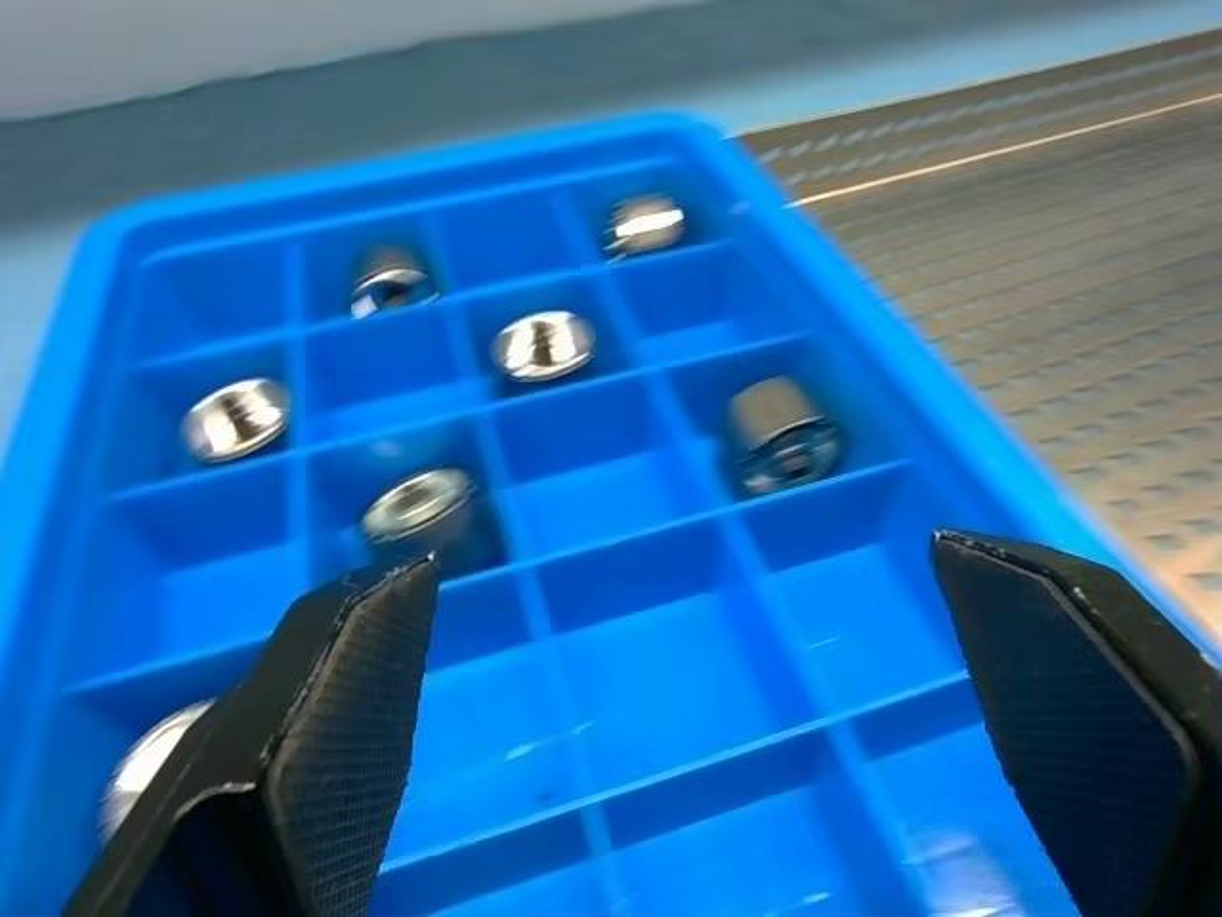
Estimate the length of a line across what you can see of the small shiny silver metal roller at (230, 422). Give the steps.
Physical span ≈ 3.3 cm
Edges: (188, 444), (287, 395)
Apparent span = √((287 − 188)² + (444 − 395)²) = 110 px
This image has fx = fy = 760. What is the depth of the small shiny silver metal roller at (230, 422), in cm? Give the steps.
Depth = focal length × physical span / apparent span = 760 × 3.3 / 110 = 22.8 cm
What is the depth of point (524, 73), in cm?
43.7
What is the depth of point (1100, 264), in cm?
33.0
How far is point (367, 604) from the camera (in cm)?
7.9
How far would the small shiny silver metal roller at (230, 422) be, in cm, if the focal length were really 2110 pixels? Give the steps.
Depth = focal length × physical span / apparent span = 2110 × 3.3 / 110 = 63.3 cm
